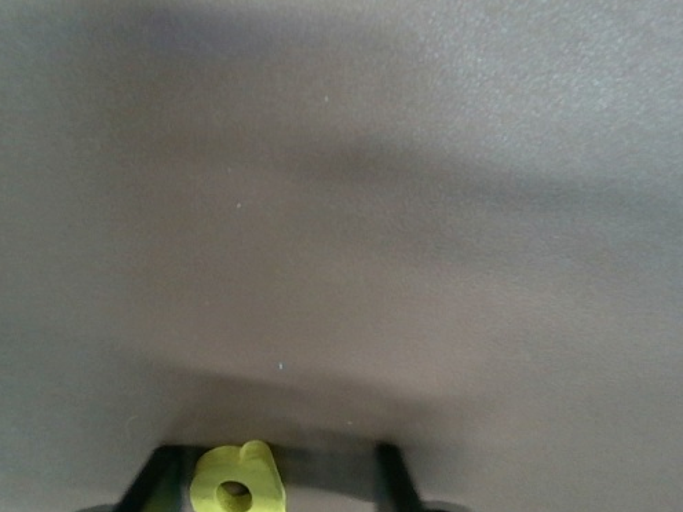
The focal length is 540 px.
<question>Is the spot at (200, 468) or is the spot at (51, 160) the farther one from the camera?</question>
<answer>spot at (200, 468)</answer>
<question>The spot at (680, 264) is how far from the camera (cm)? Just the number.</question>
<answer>13.3</answer>
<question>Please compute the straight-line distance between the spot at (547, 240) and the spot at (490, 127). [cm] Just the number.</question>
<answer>3.1</answer>
